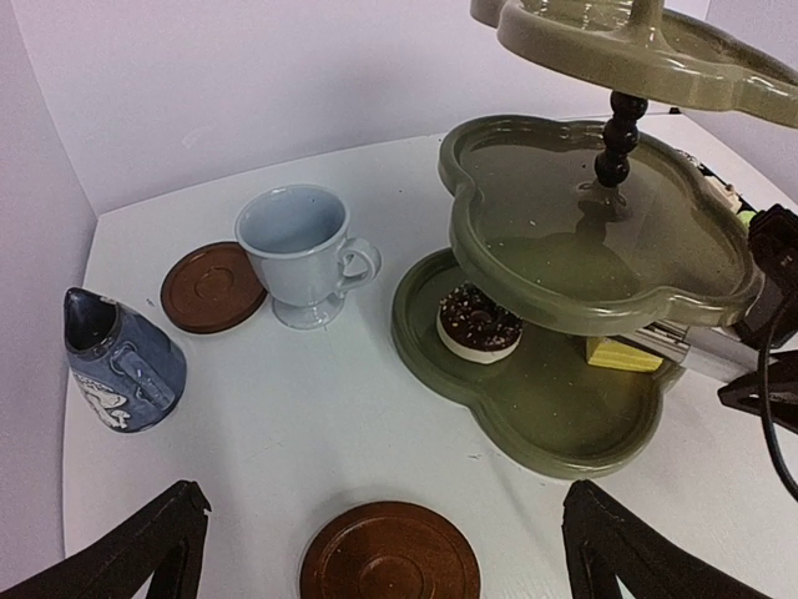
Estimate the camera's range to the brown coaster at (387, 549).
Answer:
23.0 cm.
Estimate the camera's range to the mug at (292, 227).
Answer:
34.5 cm.
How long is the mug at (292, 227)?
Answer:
11.6 cm.
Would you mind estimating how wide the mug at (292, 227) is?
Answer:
8.3 cm.
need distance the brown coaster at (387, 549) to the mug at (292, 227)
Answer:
25.5 cm.
